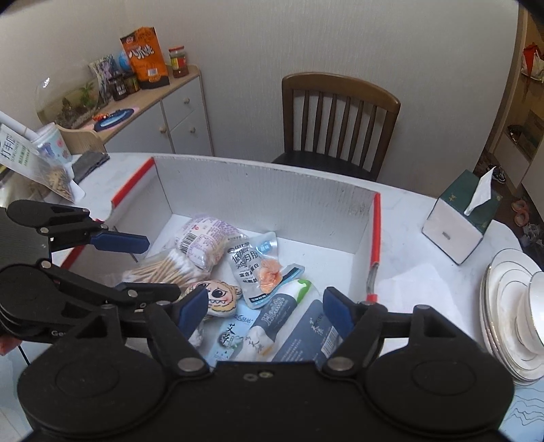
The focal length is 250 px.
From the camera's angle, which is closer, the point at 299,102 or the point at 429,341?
the point at 429,341

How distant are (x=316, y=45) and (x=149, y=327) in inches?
39.49

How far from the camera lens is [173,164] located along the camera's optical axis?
0.30 metres

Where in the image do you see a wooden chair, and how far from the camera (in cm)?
[341, 86], 79.5 cm

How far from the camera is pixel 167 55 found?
828mm

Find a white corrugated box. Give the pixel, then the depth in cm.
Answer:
(266,193), 29.0 cm

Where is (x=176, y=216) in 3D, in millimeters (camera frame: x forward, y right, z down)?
(373, -138, -25)

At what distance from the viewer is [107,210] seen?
393 mm

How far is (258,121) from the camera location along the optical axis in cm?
105.1

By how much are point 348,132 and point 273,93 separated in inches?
13.69

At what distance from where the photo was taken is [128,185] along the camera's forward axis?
0.27m

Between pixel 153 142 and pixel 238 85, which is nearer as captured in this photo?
pixel 153 142

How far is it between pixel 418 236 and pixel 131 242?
37.4 centimetres

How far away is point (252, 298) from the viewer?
10.02 inches

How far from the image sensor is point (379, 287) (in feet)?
0.93

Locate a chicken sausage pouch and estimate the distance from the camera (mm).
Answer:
(258, 265), 291 mm

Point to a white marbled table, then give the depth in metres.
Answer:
(403, 232), 0.341 metres

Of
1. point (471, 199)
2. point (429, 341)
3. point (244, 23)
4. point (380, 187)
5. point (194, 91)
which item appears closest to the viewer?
point (429, 341)

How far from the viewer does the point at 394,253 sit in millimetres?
318

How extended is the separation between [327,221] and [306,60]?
2.677 ft

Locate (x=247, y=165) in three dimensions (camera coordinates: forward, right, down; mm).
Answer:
(269, -20, -73)
